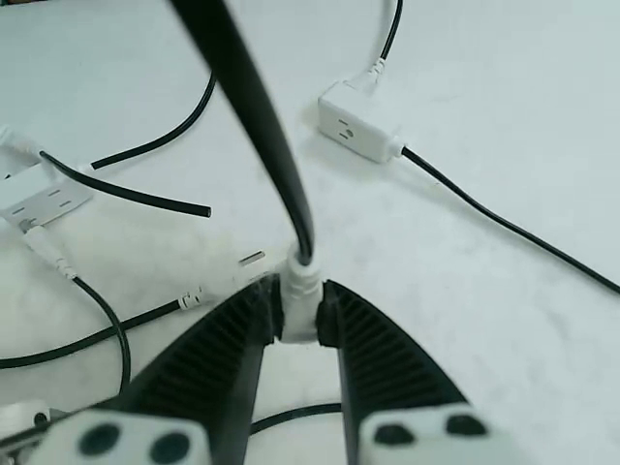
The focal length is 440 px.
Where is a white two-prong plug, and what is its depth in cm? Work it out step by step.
Pixel: (301, 276)
Endpoints: (280, 293), (323, 292)
Size in pixels = sqrt((323 - 280)**2 + (293 - 292)**2) = 43 px
Actual size ~ 1.2 cm
Distance from the camera = focal length * actual size / size in pixels = 440 * 1.2 / 43 = 12.3 cm
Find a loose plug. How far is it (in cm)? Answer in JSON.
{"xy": [221, 279], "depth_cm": 24.2}
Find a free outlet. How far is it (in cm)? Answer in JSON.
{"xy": [357, 131], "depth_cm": 24.6}
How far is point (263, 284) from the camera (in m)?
0.126
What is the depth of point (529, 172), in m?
0.246
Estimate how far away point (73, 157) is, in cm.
28.9
